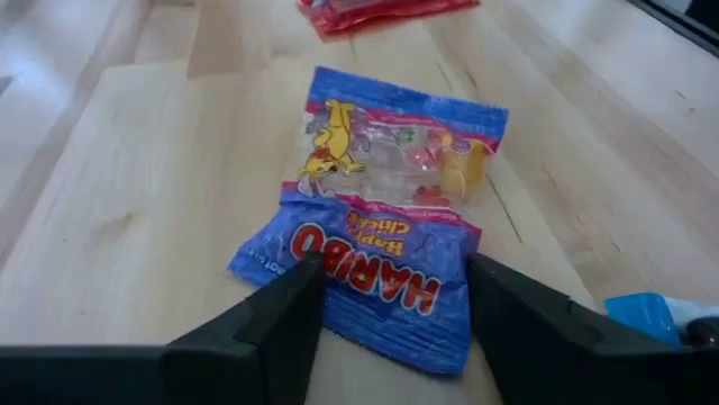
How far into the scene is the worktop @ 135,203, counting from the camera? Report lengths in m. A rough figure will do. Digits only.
0.13

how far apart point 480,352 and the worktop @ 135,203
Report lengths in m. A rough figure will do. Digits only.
0.12

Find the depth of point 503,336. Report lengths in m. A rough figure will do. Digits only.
0.08

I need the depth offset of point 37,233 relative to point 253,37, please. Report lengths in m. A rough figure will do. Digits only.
-0.09

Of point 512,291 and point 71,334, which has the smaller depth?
point 512,291

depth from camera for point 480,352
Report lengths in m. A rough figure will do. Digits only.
0.10

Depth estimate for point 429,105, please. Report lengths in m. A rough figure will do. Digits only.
0.13

